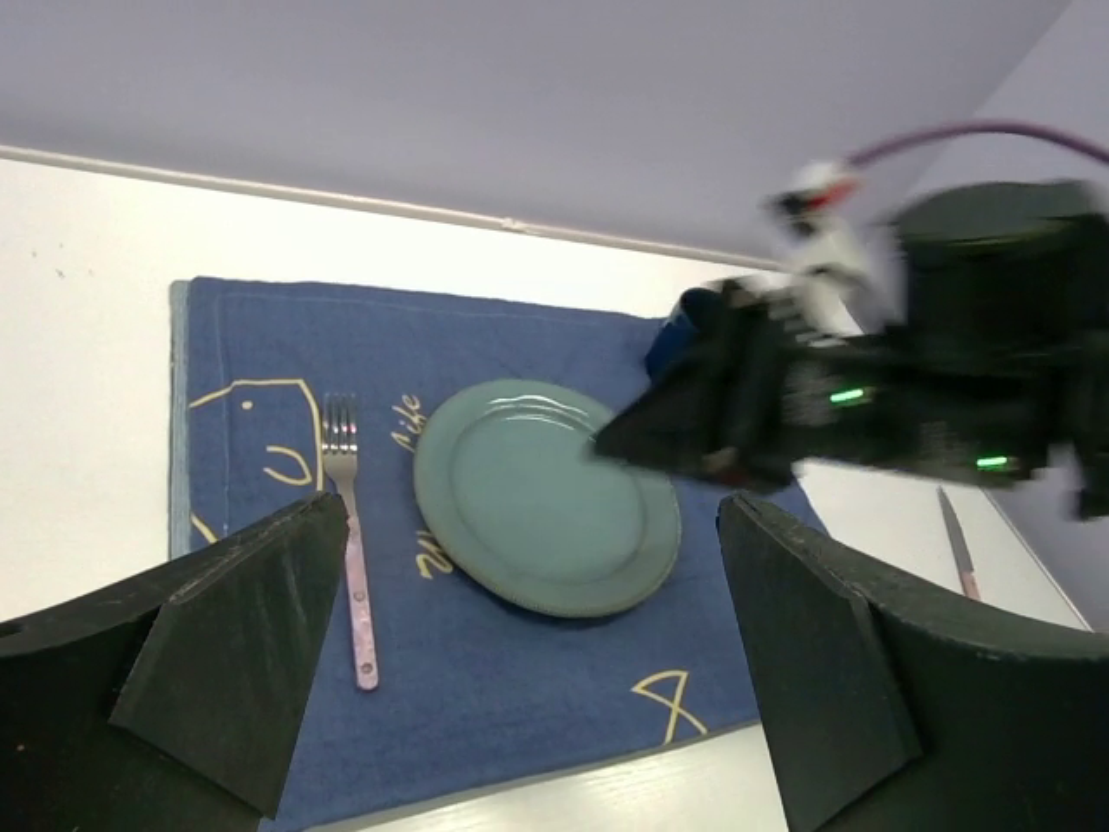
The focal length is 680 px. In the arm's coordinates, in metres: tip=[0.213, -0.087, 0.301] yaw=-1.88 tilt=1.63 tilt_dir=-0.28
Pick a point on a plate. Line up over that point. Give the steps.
Plate: pixel (567, 533)
Spot straight below the gripper: (352, 810)
Gap right in the picture ≈ 0.123 m
Gap up in the picture ≈ 0.201 m
Picture right, in the arm's axes = (cos(yaw), sin(yaw)) = (cos(-1.88), sin(-1.88)) = (-0.304, -0.953)
Picture up, in the arm's axes = (-sin(yaw), cos(yaw)) = (0.953, -0.304)
Move = gap right * picture right + gap up * picture up = 0.123 * (-0.304, -0.953) + 0.201 * (0.953, -0.304) = (0.154, -0.178) m
Target = tip + move = (0.213, -0.087) + (0.154, -0.178) = (0.367, -0.265) m
Distance to move = sqrt(0.154^2 + (-0.178)^2) = 0.235 m
Lined up to begin with (within 0.02 m)? 0.235 >= 0.02, so no
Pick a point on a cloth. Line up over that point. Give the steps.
Cloth: pixel (494, 694)
Spot straight below the gripper: (352, 810)
Gap right in the picture ≈ 0.075 m
Gap up in the picture ≈ 0.072 m
Picture right, in the arm's axes = (cos(yaw), sin(yaw)) = (cos(-1.88), sin(-1.88)) = (-0.304, -0.953)
Picture up, in the arm's axes = (-sin(yaw), cos(yaw)) = (0.953, -0.304)
Move = gap right * picture right + gap up * picture up = 0.075 * (-0.304, -0.953) + 0.072 * (0.953, -0.304) = (0.046, -0.093) m
Target = tip + move = (0.213, -0.087) + (0.046, -0.093) = (0.259, -0.180) m
Distance to move = sqrt(0.046^2 + (-0.093)^2) = 0.104 m
Lined up to begin with (within 0.02 m)? 0.104 >= 0.02, so no
